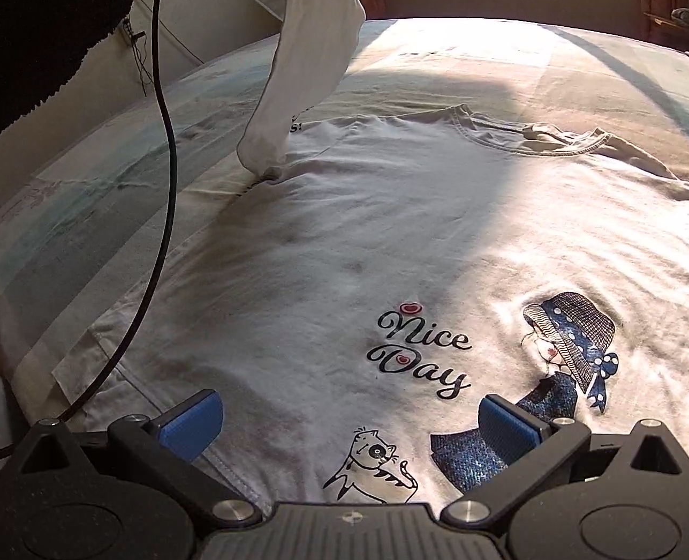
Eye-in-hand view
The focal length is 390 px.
**camera to the bed near (606,74) distance pls
Answer in m. Roughly is fine. Leave out the unit.**
0.57

**In three-dimensional space, how far apart are the shirt near (419,255) and the bed near (606,74) in m? Roughly is fine. Leave out the unit.**
0.64

**Is it the point at (524,118) or the shirt near (419,255) that's closer to the camera?**
shirt near (419,255)

**What's the as-the-crow-flies distance from the point at (52,211) to the point at (524,118) in m? Roughly is fine. Leave out the unit.**
0.80

